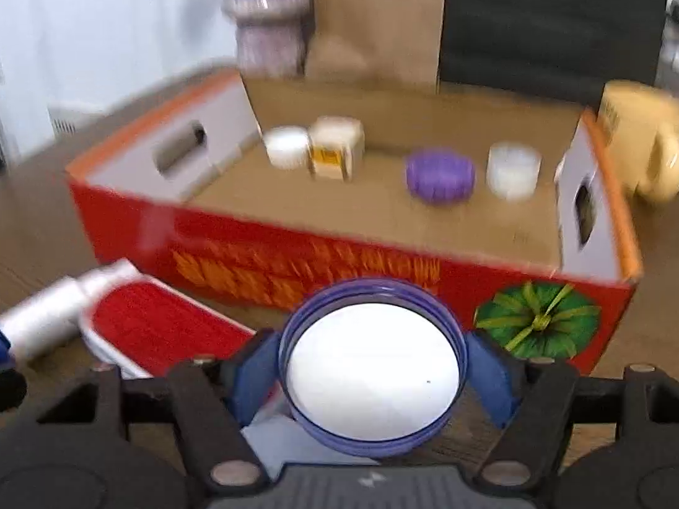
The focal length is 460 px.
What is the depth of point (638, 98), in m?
0.39
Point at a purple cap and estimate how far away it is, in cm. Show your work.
Position in the image: (439, 175)
Opposite edges: (406, 176), (474, 176)
Span in the image = 474 − 406 = 68 px
True span ≈ 5.4 cm
Depth = focal length × true span / span in the image = 460 × 5.4 / 68 = 36.5 cm
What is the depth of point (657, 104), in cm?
38.5
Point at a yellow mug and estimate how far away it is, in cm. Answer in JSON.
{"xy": [645, 124], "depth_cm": 34.8}
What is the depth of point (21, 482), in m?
0.04
